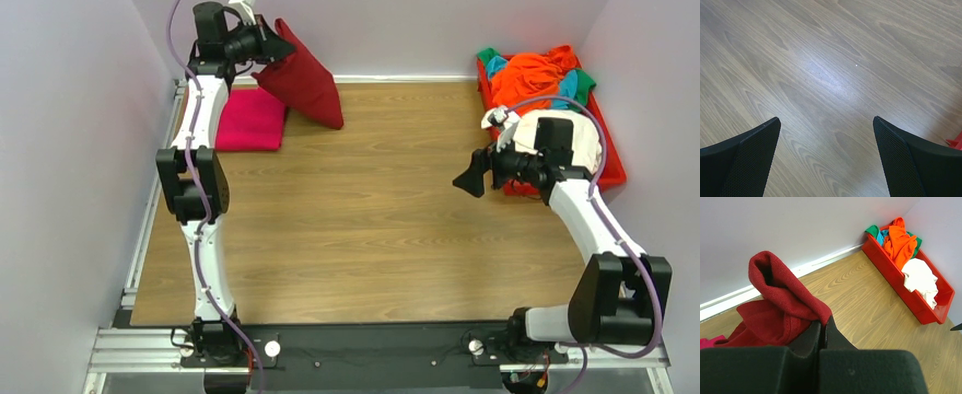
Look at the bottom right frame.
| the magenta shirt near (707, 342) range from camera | 29 cm |
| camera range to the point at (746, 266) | 32 cm |
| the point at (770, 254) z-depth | 11 cm |
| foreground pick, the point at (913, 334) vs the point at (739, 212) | The point at (739, 212) |
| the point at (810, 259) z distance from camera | 50 cm |
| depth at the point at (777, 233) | 30 cm |
